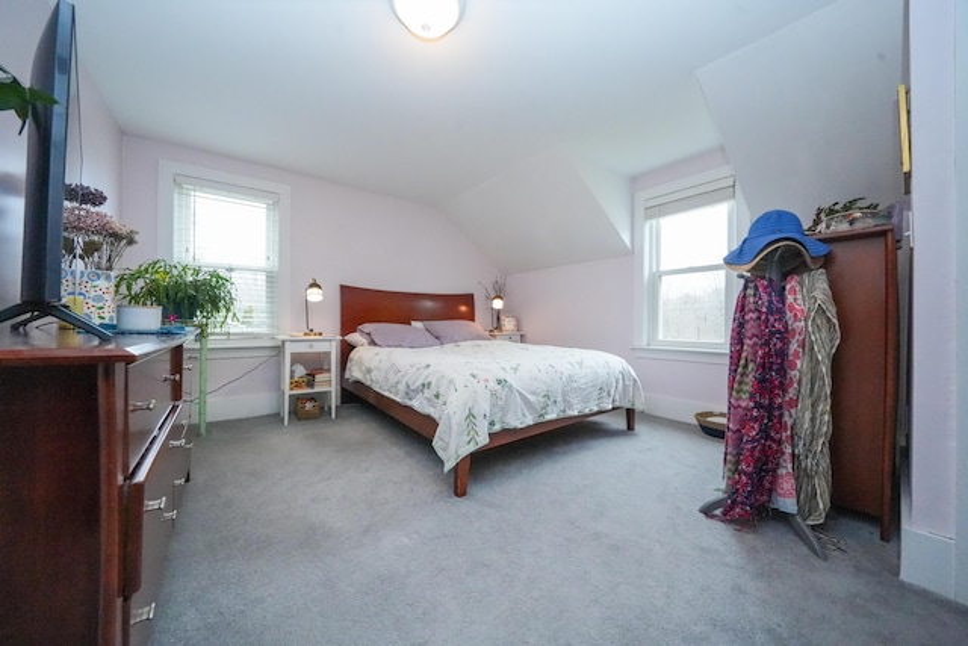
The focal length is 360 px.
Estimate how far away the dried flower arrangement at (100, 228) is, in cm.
137.5
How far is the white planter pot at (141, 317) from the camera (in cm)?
127.7
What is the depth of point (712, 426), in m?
2.88
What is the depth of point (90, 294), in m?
1.31
